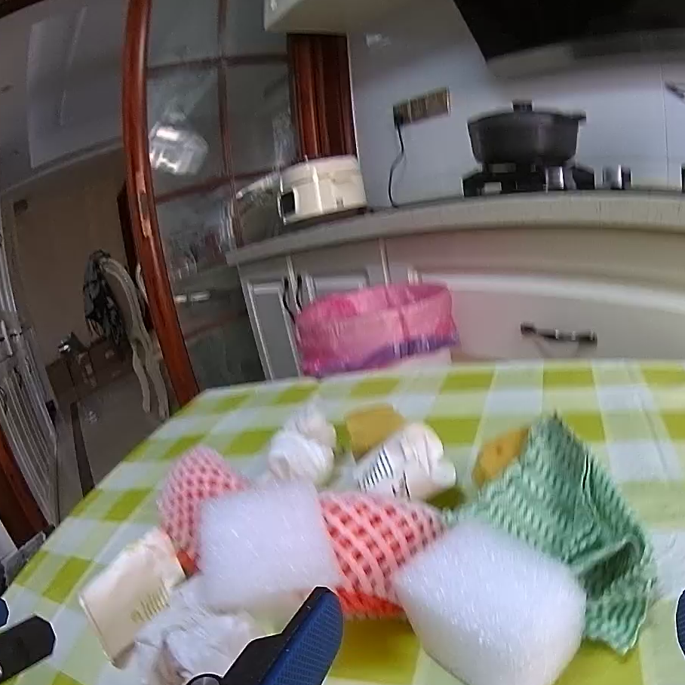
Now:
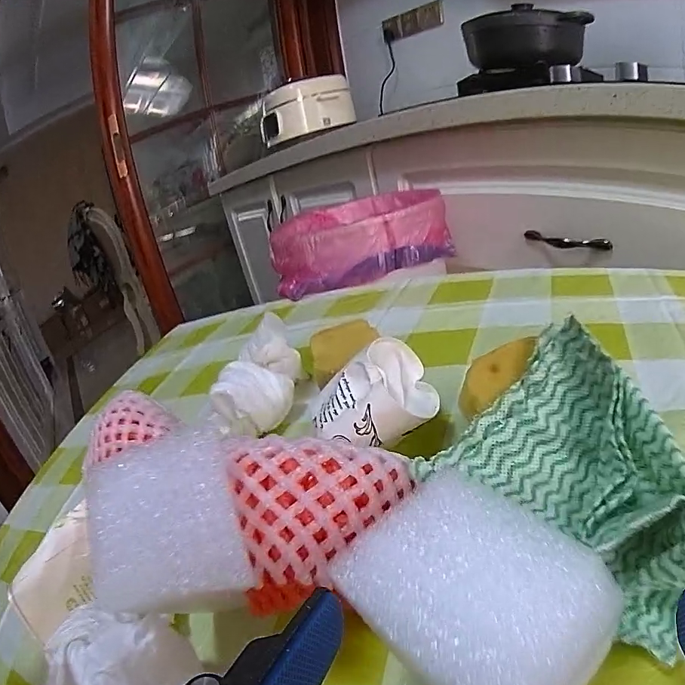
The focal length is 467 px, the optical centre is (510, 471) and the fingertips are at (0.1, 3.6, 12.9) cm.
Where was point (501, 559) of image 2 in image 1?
[507, 569]
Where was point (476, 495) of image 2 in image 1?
[490, 532]
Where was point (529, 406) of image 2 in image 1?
[524, 477]
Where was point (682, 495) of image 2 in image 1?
[630, 537]
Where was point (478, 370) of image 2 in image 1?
[488, 451]
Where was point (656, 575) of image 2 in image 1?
[613, 593]
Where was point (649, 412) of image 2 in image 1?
[607, 482]
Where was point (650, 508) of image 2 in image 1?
[608, 547]
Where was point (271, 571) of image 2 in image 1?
[343, 582]
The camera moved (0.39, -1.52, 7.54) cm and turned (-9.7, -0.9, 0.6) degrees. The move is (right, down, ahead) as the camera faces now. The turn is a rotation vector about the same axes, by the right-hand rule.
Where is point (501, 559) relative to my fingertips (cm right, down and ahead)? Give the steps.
Same point in image 1: (507, 569)
Lens distortion: small
Corrected for the turn = (507, 569) rotated by (9.7, 0.9, -0.6) degrees = (515, 489)
Parallax in y = 489 − 559 = -70 px
Pixels from centre = 489 − 471 = 18 px
Depth = (focal length × move down − pixels from centre × move ahead) / parallax = (467 × (-1.52) − 18 × 7.54) / (-70) = (-709.84 − 135.72) / (-70) = -845.56 / (-70) = 12.1 cm
Right of the camera = (x − centre x) × depth / focal length = (501 − 510) × 12.1 / 467 = -0.2 cm
Down from the camera = (y − centre y) × depth / focal length = (559 − 471) × 12.1 / 467 = 2.3 cm
From the fingertips = (right, down, depth) − fingertips = (-0.2, 2.3, 12.1) − (0.1, 3.6, 12.9) = (-0.3, -1.3, -0.8) cm
Between the fingers? maybe
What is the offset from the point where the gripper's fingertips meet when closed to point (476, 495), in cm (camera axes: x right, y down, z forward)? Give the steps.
Same point in image 1: (490, 532)
Lens distortion: small
Corrected for the turn = (490, 532) rotated by (9.7, 0.9, -0.6) degrees = (498, 453)
Parallax in y = 453 − 495 = -42 px
Pixels from centre = 453 − 471 = -18 px
Depth = (focal length × move down − pixels from centre × move ahead) / parallax = (467 × (-1.52) − (-18) × 7.54) / (-42) = (-709.84 − (-135.72)) / (-42) = -574.12 / (-42) = 13.7 cm
Right of the camera = (x − centre x) × depth / focal length = (476 − 510) × 13.7 / 467 = -1.0 cm
Down from the camera = (y − centre y) × depth / focal length = (495 − 471) × 13.7 / 467 = 0.7 cm
From the fingertips = (right, down, depth) − fingertips = (-1.0, 0.7, 13.7) − (0.1, 3.6, 12.9) = (-1.1, -2.9, 0.8) cm
Between the fingers? no
